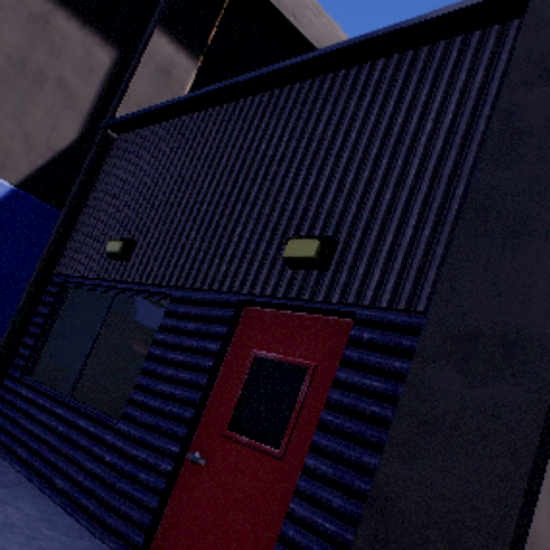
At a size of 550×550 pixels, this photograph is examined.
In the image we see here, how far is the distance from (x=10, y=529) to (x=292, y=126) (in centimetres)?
454

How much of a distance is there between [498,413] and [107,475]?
420cm

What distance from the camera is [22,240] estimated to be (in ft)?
30.7

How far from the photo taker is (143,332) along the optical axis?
7.02 metres

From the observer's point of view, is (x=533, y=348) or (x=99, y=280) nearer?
(x=533, y=348)

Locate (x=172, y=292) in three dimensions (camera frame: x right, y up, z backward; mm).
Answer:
(-1090, -208, -6692)

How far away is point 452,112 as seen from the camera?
4.84 meters

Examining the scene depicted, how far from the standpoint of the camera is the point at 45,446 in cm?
724

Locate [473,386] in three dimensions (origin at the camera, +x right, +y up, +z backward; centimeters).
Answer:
(113, -64, -341)

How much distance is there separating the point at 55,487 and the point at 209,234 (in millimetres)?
3231

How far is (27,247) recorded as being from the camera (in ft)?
30.9

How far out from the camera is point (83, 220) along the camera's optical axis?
9.50m

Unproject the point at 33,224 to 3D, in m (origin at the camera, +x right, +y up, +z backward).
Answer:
(-3.60, 0.72, -9.46)

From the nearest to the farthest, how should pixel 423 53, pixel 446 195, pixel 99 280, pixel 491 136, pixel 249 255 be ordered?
pixel 491 136 < pixel 446 195 < pixel 423 53 < pixel 249 255 < pixel 99 280

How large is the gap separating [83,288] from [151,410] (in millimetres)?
3230

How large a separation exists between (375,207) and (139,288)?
337cm

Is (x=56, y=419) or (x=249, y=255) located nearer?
(x=249, y=255)

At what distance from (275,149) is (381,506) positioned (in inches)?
158

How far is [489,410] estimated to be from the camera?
3284mm

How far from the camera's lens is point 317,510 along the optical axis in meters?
4.06

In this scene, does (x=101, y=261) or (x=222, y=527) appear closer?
(x=222, y=527)

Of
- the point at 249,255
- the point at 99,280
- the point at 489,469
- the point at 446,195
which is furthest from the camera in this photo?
the point at 99,280

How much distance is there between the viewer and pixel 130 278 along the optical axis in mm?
7552
